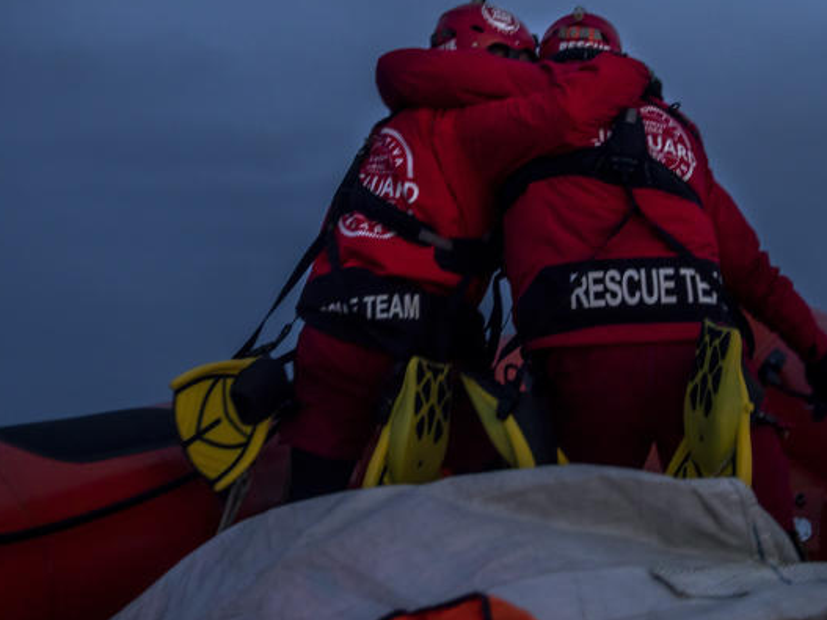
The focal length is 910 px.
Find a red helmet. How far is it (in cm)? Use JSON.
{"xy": [484, 30], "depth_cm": 238.0}
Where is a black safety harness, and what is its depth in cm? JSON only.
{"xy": [385, 295], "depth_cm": 199.7}
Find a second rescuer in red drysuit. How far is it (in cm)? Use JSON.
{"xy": [623, 262], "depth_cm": 179.4}
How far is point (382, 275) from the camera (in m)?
2.017
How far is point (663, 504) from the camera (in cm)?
134.5
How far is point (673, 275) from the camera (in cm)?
179.8
